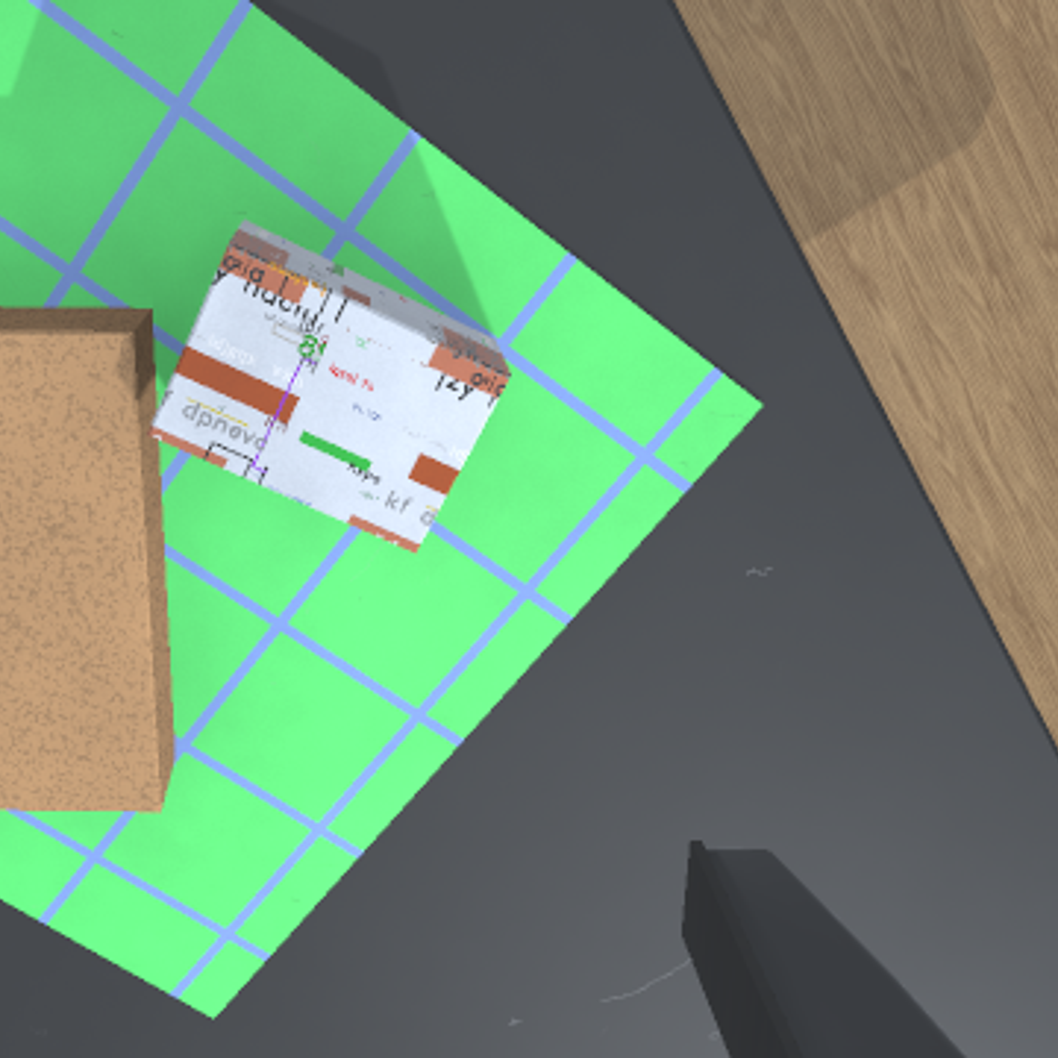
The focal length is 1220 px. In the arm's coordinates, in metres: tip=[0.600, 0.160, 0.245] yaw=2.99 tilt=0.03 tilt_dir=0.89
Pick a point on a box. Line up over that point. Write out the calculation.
Box: pixel (330, 389)
Going straight down, the gripper lands at: (330, 379)
Offset right in the image ~ 0.000 m
Offset up in the image ~ -0.002 m
Image right, in the arm's axes = (cos(yaw), sin(yaw)) = (cos(2.99), sin(2.99)) = (-0.989, 0.151)
Image up, in the arm's axes = (-sin(yaw), cos(yaw)) = (-0.151, -0.989)
Move = offset right * image right + offset up * image up = 0.000 * (-0.989, 0.151) + (-0.002) * (-0.151, -0.989) = (0.000, 0.002) m
New position = tip + move = (0.600, 0.160) + (0.000, 0.002) = (0.600, 0.162) m
Length of the move = sqrt(0.000**2 + 0.002**2) = 0.002 m
Lined up before moving (within 0.02 m)? 0.002 < 0.02, so yes
